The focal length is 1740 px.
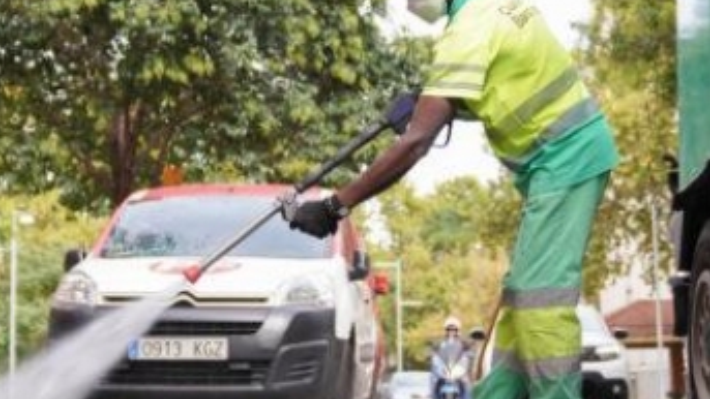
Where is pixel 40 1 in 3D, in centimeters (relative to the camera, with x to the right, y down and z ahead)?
(-385, -244, 2175)

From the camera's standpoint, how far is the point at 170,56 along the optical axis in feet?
72.8

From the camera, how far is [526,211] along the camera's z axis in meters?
6.05

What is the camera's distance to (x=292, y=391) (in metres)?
11.7

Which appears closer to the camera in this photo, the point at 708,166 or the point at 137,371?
the point at 708,166

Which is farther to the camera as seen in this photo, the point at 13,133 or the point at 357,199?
the point at 13,133

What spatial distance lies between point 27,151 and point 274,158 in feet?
10.3

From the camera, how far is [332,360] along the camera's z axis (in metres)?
11.9

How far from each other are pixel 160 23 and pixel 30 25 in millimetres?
1702

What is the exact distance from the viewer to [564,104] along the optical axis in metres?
6.09

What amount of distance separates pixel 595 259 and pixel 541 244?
2870cm

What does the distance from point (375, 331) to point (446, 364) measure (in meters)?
14.4

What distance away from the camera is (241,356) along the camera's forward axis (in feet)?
38.2

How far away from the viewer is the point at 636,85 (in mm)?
31335

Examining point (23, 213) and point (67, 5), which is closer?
point (67, 5)

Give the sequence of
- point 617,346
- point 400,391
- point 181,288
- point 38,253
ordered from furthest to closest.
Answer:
point 38,253, point 400,391, point 617,346, point 181,288

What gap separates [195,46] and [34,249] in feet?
102

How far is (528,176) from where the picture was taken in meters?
6.12

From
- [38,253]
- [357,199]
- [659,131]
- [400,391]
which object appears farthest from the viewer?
[38,253]

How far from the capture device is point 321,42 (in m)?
23.1

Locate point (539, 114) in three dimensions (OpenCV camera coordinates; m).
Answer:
(0.64, -0.30, 6.07)

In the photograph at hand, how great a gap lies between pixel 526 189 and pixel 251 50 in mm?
16666

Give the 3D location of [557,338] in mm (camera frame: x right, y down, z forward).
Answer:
(687, 470, 5870)
